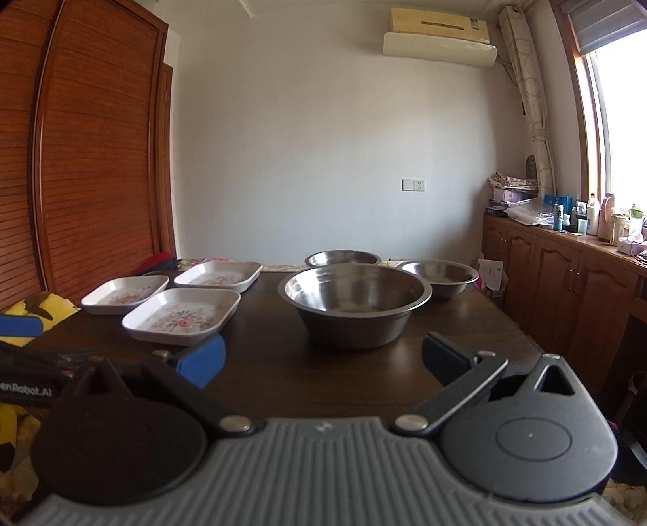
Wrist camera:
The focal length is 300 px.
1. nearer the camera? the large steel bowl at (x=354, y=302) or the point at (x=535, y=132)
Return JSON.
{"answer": "large steel bowl at (x=354, y=302)"}
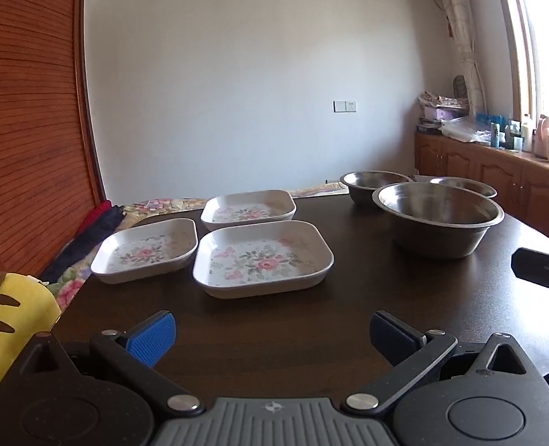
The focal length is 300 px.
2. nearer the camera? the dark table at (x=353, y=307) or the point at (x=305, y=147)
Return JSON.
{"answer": "dark table at (x=353, y=307)"}
